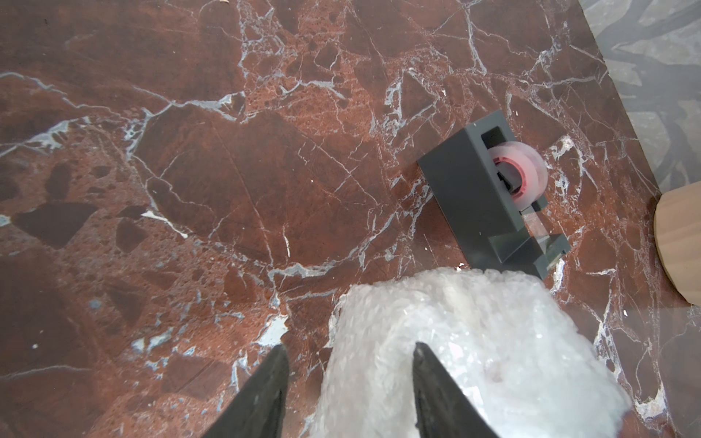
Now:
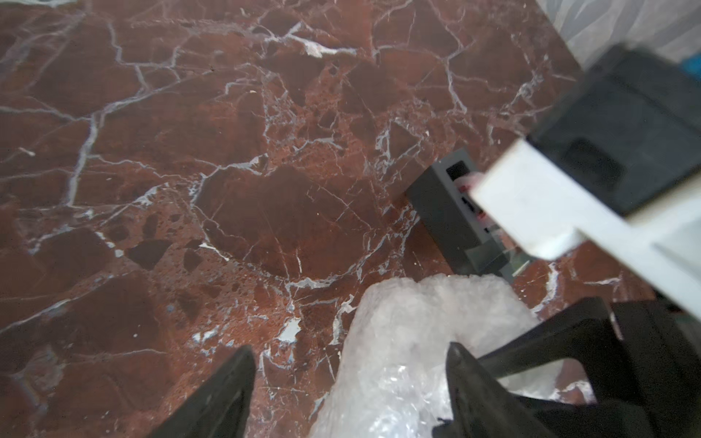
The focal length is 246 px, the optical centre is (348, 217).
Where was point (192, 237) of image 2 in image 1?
[131, 202]
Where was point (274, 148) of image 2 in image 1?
[254, 86]
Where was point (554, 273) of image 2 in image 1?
[561, 262]
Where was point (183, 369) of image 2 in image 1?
[118, 391]
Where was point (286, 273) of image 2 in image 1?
[269, 257]
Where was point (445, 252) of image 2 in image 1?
[459, 236]
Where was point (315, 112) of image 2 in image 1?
[310, 45]
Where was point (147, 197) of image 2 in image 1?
[52, 136]
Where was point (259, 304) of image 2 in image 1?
[231, 298]
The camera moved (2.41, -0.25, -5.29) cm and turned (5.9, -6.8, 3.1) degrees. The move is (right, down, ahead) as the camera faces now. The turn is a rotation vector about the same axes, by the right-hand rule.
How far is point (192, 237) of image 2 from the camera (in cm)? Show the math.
Same point in image 1: (131, 202)
Lens distortion: small
Corrected for the turn = (131, 202) rotated by (-5.9, 6.8, -3.1) degrees = (178, 238)
Parallax in x = 178 − 192 = -14 px
Pixels from centre = 178 − 348 = -170 px
Depth = (focal length × move right − pixels from centre × move ahead) ÷ parallax = (246 × 2.41 − (-170) × (-5.29)) ÷ (-14) = (592.86 − 899.3) ÷ (-14) = -306.44 ÷ (-14) = 21.9 cm
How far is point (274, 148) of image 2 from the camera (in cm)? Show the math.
Same point in image 1: (254, 86)
Lens distortion: small, but non-square pixels can throw off triangulation
Depth ≈ 25.0 cm
